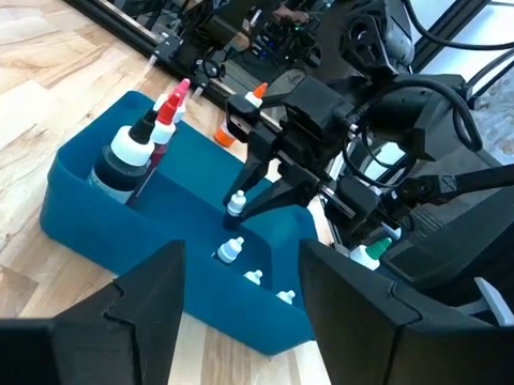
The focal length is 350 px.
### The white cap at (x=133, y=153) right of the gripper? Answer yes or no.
No

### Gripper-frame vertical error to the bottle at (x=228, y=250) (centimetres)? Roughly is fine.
10 centimetres down

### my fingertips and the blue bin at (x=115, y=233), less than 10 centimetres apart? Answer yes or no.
No

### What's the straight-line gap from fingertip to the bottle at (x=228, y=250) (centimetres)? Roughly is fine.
21 centimetres

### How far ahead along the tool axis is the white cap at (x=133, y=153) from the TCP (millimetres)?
135 millimetres

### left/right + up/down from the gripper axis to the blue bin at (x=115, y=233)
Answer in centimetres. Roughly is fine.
8 centimetres left, then 5 centimetres down

